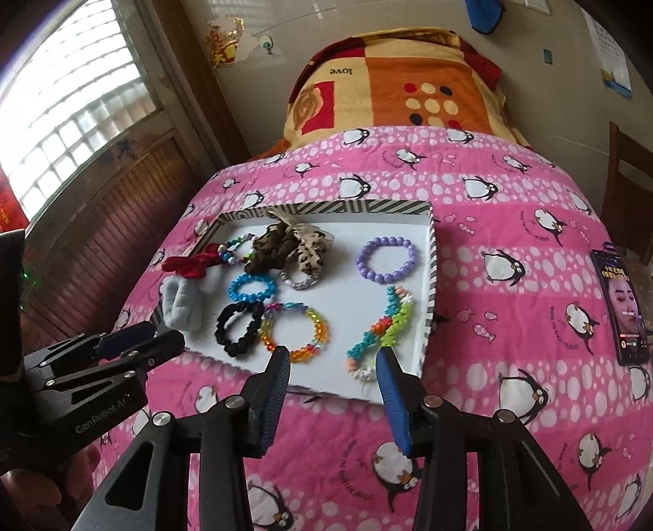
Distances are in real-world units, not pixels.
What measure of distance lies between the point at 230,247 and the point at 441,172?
349mm

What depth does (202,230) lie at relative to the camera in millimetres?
442

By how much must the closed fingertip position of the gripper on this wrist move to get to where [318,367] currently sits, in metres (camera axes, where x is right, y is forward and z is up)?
(-0.011, 0.093, -0.034)

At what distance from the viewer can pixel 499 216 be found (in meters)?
0.264

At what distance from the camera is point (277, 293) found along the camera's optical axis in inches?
11.35

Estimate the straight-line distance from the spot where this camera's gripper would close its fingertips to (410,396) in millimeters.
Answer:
56

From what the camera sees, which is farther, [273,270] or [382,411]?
[273,270]

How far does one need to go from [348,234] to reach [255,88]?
2.256ft

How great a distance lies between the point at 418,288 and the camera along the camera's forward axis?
24.4 centimetres

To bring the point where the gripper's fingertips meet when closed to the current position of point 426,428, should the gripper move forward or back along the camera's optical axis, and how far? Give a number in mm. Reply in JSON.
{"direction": "back", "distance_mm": 61}

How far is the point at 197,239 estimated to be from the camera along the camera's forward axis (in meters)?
0.423

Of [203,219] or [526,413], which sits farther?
[203,219]

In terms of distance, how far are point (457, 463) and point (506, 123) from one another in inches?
24.88

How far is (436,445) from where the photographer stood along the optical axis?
0.057m

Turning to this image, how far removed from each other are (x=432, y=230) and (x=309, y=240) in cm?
13.3

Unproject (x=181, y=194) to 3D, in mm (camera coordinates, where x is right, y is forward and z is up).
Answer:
(-448, 629, 290)

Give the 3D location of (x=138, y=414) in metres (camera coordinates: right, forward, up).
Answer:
(-0.251, 0.231, -0.164)

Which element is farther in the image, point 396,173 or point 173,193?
point 173,193

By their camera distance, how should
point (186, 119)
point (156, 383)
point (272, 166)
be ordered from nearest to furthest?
point (156, 383) < point (272, 166) < point (186, 119)

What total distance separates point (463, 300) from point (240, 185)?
48.0 cm

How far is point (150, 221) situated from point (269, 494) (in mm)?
691

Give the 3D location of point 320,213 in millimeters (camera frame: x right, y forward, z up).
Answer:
(-12, 331, 105)

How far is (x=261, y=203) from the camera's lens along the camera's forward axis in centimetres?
42.2

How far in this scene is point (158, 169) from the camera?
52.5 centimetres

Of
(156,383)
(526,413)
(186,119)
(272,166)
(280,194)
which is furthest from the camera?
(186,119)

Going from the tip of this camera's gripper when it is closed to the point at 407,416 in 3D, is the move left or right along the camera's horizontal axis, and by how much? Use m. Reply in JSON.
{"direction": "right", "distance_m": 0.024}

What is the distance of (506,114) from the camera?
1.302 feet
